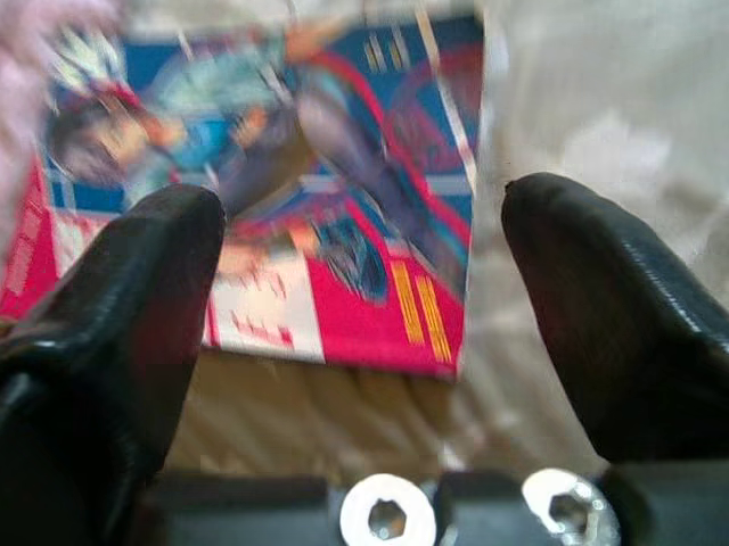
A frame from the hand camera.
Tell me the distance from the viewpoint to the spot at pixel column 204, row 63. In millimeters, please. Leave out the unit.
230
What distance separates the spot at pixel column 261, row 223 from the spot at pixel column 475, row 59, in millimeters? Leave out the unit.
114
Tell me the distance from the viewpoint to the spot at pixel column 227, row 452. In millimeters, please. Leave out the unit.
197
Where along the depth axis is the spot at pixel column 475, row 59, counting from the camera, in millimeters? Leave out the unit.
189
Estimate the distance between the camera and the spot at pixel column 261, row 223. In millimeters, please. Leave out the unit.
195
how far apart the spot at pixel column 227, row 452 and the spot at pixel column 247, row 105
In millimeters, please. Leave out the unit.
159
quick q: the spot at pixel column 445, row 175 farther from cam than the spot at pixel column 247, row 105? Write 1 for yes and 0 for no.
0
